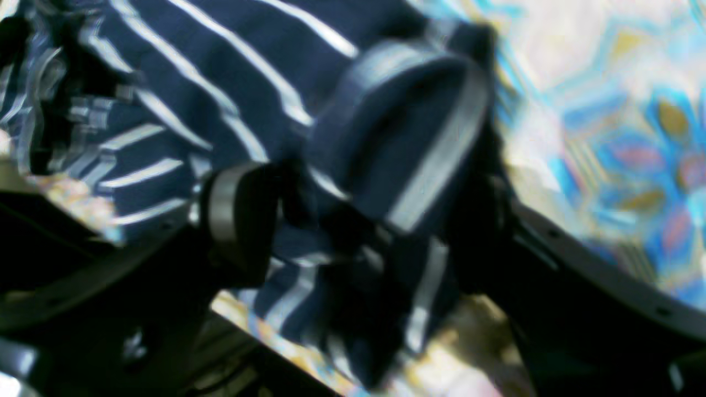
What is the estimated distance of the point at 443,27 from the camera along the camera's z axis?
120 millimetres

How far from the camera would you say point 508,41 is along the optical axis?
11.5cm

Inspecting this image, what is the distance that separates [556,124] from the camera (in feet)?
0.366

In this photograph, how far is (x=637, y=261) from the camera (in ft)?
0.345

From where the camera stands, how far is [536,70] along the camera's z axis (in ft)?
0.370

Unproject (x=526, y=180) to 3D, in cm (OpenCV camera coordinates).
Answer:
(6.7, -0.7, 11.7)

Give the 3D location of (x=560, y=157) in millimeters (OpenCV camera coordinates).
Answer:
(77, -15, 112)

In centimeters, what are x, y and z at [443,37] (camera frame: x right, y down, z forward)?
(3.5, -6.3, 11.8)

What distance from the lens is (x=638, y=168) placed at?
103 millimetres

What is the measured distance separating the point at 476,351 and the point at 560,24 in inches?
5.24

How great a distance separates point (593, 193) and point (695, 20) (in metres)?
0.062

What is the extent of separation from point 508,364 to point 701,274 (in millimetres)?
73

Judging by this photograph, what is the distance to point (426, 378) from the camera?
0.141 m

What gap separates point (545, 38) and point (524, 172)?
50mm

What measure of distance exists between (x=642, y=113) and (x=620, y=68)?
1.7 cm

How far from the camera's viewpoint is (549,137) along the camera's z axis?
11.3 cm

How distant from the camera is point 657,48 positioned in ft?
0.323

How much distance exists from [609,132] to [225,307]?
0.681 ft
